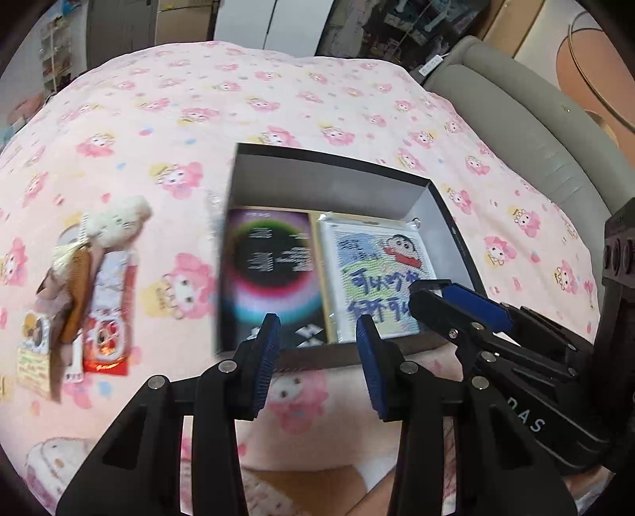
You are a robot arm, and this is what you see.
> Camera-to-pixel (x=276, y=289) range? I need it in centimetres. Round it. Tell me briefly.
It's about 25 centimeters away.
> Camera-to-pixel (x=362, y=312) range? I need it in centimetres. Round it. Tell me briefly.
It's about 27 centimeters away.
> Camera-to-pixel (x=454, y=370) range? I need it in centimetres. Round it. Tell me briefly.
It's about 28 centimeters away.
> Camera-to-pixel (x=443, y=370) range? I need it in centimetres. Round it. Tell me briefly.
It's about 28 centimeters away.
